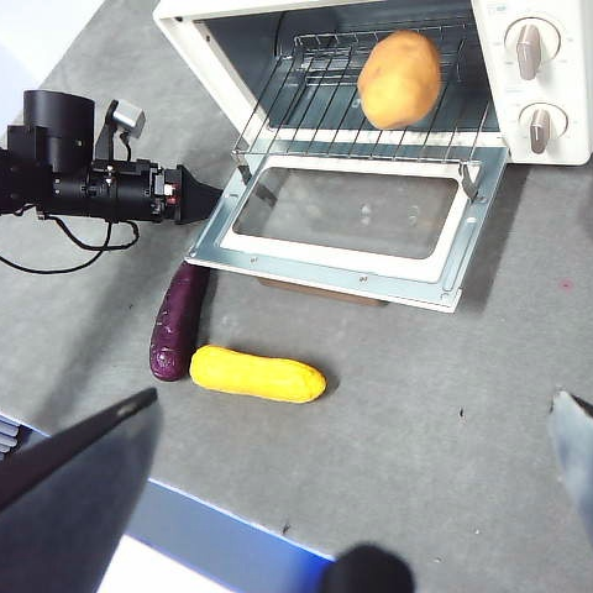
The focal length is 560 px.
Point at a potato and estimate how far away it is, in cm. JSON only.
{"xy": [399, 79], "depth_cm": 43.8}
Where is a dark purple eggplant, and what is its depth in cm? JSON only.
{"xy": [178, 320], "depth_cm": 54.3}
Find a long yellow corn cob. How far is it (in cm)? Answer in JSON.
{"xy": [257, 374], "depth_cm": 47.4}
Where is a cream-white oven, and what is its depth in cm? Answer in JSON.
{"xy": [571, 75], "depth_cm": 39.1}
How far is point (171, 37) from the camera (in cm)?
50.4
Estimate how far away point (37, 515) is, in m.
0.086
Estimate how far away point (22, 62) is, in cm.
96.5
